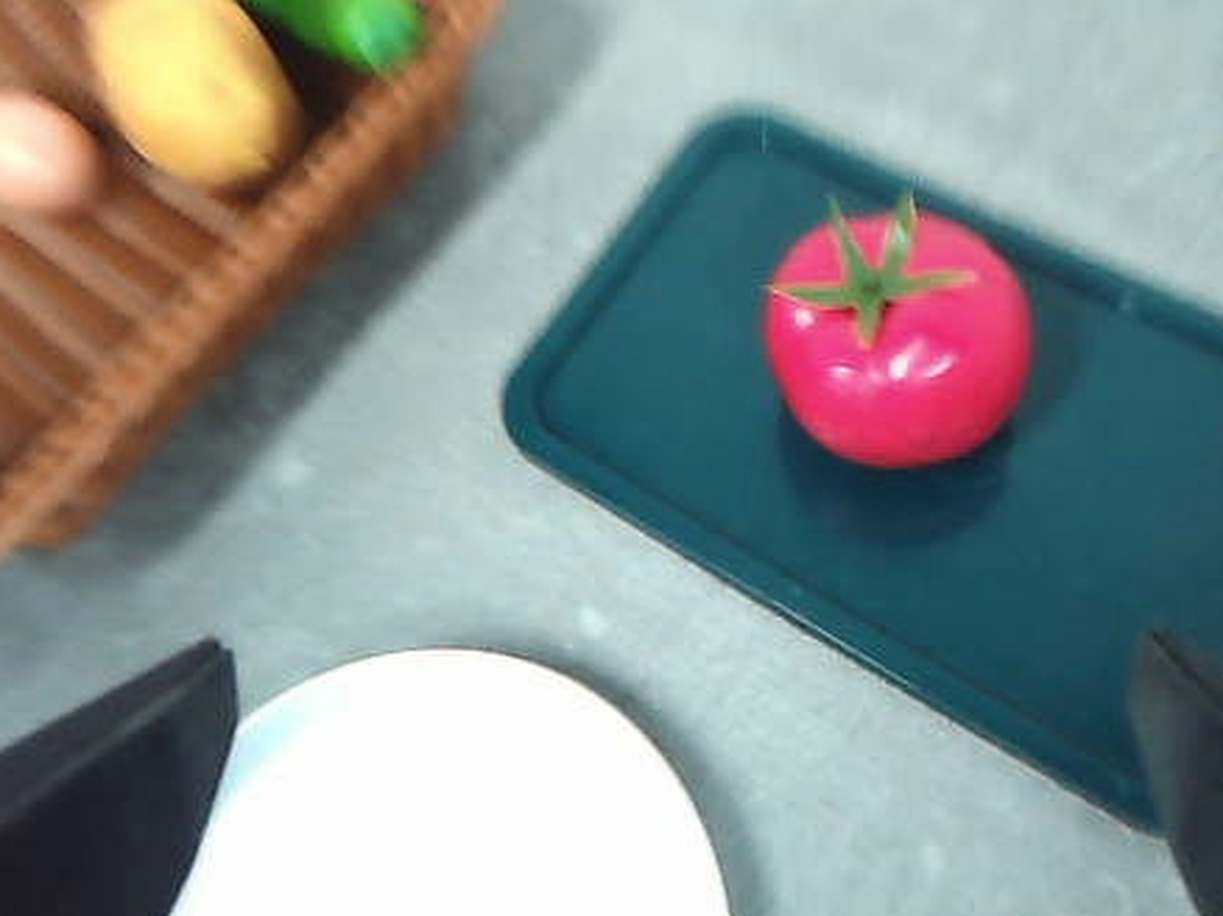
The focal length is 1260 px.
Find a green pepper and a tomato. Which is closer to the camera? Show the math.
Green pepper: at (344, 15), depth ≈ 43.6 cm
Tomato: at (894, 339), depth ≈ 36.2 cm
Compare the depths: 36.2 < 43.6
Closer: tomato
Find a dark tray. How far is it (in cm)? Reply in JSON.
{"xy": [1109, 548], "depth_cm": 39.4}
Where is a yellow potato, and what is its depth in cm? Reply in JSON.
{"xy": [188, 68], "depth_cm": 44.5}
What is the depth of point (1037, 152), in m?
0.467
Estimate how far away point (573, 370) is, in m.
0.446
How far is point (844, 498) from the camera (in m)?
0.412
